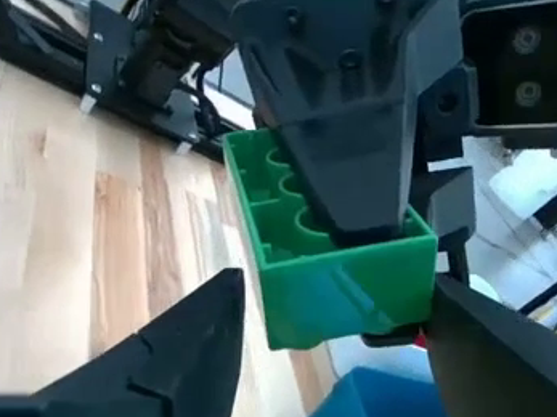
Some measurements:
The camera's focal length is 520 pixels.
Q1. distance from camera to the spot at (34,327), in inches? Reply in plain English.
A1. The spot at (34,327) appears at a camera distance of 12.0in.

Q2. distance from camera to the spot at (114,39), in inches? Reply in plain English.
A2. The spot at (114,39) appears at a camera distance of 22.8in.

Q3. distance from camera to the spot at (333,401), in inches? Reply in plain English.
A3. The spot at (333,401) appears at a camera distance of 14.3in.

